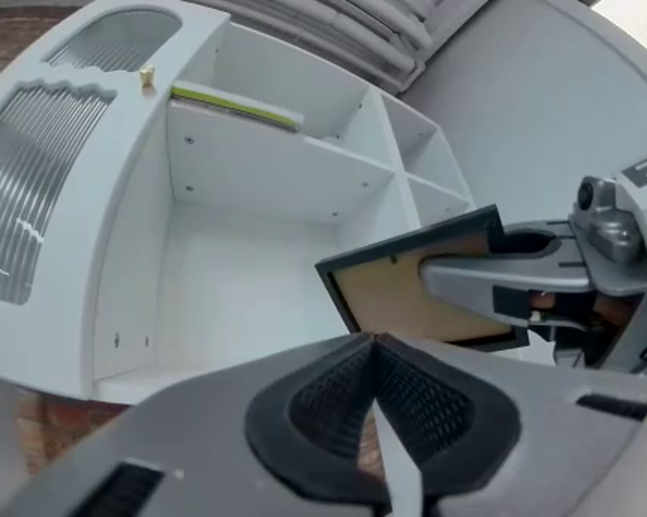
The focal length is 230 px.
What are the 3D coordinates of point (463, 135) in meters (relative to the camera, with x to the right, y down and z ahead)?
(0.650, -0.584, 0.837)

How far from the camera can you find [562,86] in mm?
397

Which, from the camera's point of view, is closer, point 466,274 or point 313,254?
point 466,274

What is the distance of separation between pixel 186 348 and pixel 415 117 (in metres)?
0.809

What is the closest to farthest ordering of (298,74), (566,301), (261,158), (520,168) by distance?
1. (566,301)
2. (261,158)
3. (298,74)
4. (520,168)

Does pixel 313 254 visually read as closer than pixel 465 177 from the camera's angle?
Yes

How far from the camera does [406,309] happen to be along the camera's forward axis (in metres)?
0.172

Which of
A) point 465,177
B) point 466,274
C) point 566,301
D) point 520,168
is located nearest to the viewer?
point 566,301

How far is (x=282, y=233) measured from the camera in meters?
0.523

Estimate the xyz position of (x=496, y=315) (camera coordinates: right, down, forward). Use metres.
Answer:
(0.093, 0.035, 0.101)

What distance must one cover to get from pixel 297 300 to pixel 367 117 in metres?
0.472

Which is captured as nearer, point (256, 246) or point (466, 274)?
point (466, 274)

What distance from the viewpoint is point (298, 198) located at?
0.464m

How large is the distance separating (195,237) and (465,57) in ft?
4.870

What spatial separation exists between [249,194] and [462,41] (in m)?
1.483

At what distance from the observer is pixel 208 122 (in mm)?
272

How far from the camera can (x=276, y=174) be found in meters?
0.388

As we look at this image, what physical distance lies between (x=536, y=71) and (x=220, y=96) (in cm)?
116.7

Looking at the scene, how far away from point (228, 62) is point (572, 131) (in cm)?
110.3

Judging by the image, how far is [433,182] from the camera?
62.6 cm

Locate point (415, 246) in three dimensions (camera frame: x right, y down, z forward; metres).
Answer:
(0.063, -0.007, 0.146)

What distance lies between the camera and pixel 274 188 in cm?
42.5

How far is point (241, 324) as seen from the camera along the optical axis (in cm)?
43.2
